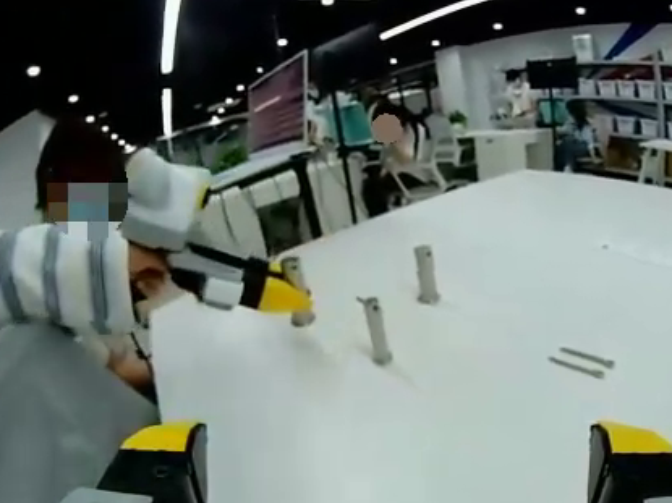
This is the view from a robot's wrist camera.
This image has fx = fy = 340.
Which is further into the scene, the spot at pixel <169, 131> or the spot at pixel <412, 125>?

The spot at pixel <169, 131>.

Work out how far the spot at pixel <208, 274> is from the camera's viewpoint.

~0.27 metres.

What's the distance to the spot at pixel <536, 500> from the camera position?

~0.13 metres.

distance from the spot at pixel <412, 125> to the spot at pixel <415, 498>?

~2.34 metres.

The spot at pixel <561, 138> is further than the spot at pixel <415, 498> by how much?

~3.01 metres.

